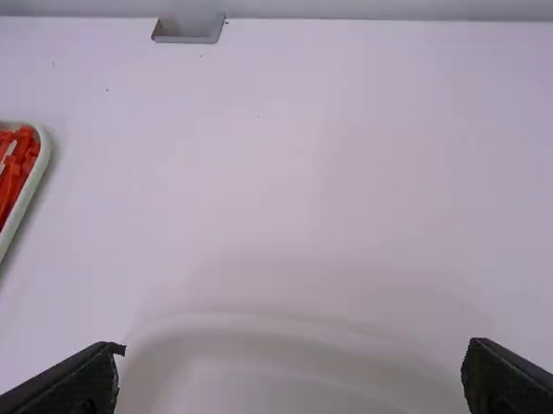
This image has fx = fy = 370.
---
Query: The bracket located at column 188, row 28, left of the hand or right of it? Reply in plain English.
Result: Left.
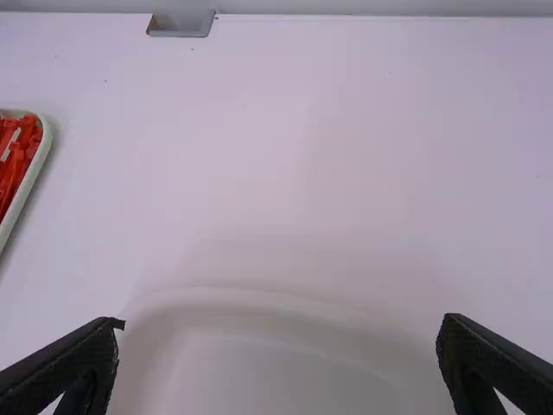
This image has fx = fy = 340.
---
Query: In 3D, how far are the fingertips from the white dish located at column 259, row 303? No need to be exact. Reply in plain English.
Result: About 85 mm straight-line.
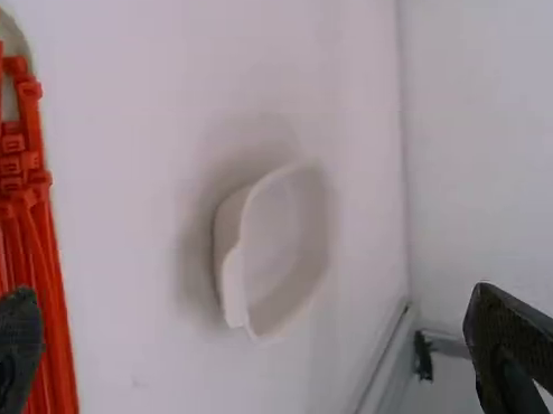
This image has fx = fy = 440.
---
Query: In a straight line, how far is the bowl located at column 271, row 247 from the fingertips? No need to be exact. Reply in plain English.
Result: 359 mm.
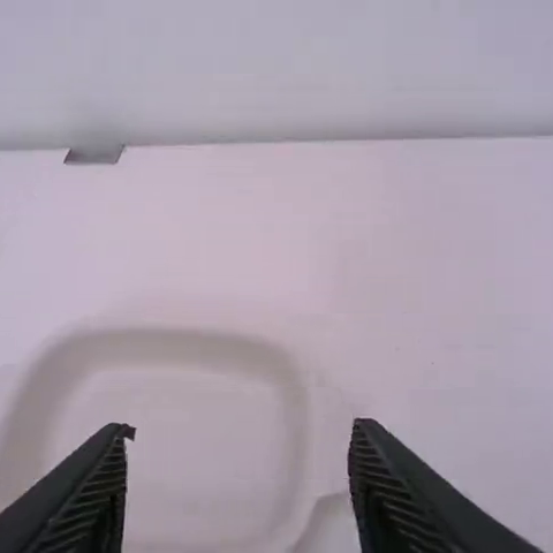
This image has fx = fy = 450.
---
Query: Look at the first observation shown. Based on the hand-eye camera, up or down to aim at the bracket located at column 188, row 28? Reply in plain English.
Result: It has to go up to point at the bracket located at column 188, row 28.
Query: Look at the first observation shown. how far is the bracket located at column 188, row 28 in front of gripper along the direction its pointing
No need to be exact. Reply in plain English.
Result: Approx. 319 mm.
